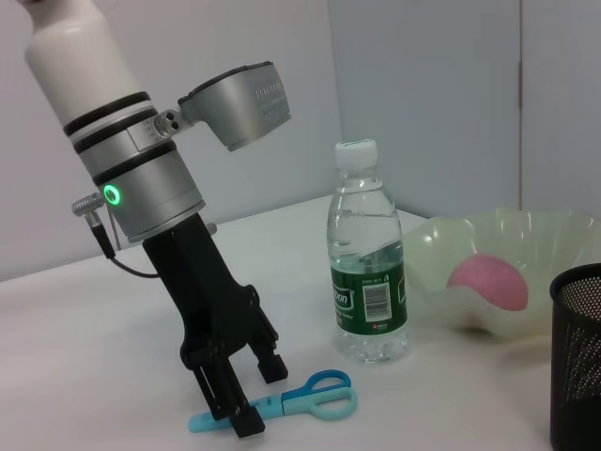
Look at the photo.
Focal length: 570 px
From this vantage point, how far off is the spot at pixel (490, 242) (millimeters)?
601
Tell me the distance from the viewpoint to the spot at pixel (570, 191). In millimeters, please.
571
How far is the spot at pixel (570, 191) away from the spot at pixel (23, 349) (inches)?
22.3
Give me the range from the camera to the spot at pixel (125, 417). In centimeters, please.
43.9
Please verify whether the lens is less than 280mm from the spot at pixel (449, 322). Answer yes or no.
No
